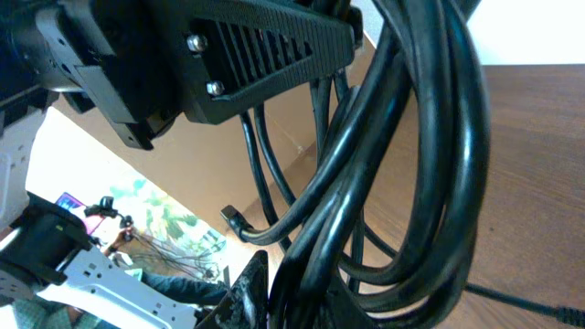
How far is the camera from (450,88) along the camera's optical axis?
67mm

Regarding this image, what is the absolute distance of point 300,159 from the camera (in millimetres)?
1003

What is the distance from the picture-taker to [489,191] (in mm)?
448

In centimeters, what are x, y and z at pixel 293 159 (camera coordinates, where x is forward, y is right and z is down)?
(102.7, 1.3, -1.2)

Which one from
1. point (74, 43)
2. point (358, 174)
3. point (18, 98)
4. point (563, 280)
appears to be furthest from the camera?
point (563, 280)

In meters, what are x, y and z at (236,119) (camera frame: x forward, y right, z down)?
(0.938, -0.170, -0.138)

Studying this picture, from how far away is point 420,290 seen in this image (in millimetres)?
84

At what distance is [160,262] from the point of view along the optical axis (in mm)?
2560

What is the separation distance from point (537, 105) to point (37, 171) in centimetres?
293.2

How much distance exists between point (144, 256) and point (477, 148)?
2.84 metres

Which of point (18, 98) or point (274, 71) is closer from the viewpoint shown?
point (274, 71)

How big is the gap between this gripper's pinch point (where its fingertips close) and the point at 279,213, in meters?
0.77

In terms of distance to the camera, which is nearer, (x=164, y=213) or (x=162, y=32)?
(x=162, y=32)

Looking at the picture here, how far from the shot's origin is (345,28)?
10.5 centimetres

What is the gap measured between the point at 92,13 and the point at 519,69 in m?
0.71

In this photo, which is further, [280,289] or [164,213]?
[164,213]

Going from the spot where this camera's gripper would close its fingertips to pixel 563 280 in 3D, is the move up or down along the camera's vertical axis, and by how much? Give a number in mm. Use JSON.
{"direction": "down", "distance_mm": 92}

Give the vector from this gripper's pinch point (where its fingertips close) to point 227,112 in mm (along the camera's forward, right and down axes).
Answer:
(44, -29, -58)

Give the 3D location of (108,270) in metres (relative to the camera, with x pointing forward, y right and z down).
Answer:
(0.388, -0.240, 0.142)

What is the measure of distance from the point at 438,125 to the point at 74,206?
2.89 metres

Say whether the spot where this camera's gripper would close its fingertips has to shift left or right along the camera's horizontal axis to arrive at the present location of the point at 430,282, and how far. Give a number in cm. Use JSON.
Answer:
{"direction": "right", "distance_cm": 3.9}

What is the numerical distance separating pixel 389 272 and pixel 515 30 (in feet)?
2.13

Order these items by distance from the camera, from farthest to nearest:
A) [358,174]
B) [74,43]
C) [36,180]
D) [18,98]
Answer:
[36,180] → [18,98] → [74,43] → [358,174]

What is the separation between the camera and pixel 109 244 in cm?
231.9

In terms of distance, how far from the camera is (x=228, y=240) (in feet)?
3.20

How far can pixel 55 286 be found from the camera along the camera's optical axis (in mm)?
339

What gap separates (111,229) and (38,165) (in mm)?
717
